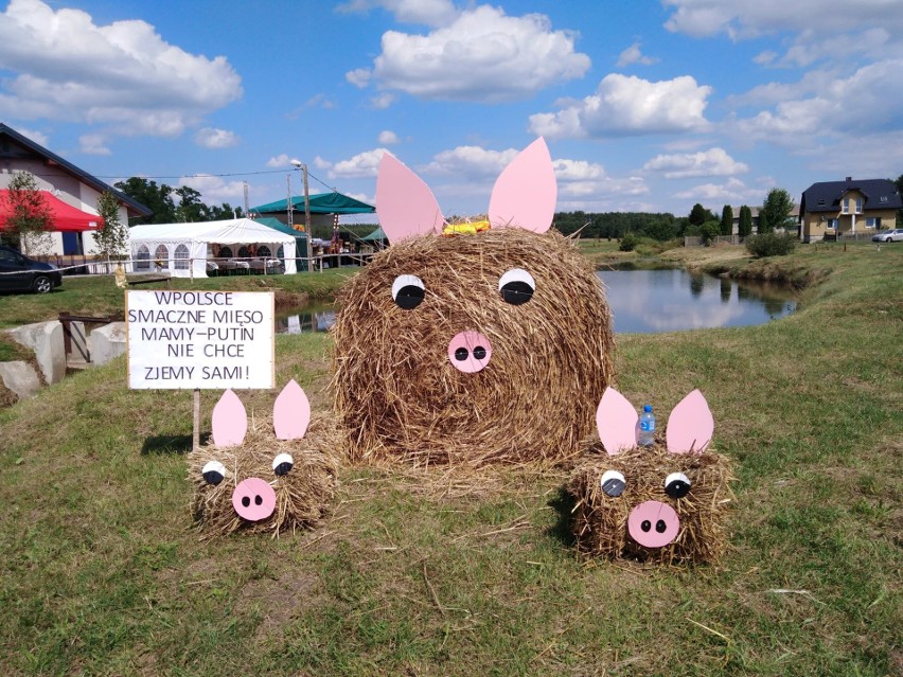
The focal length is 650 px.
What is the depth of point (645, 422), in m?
3.861
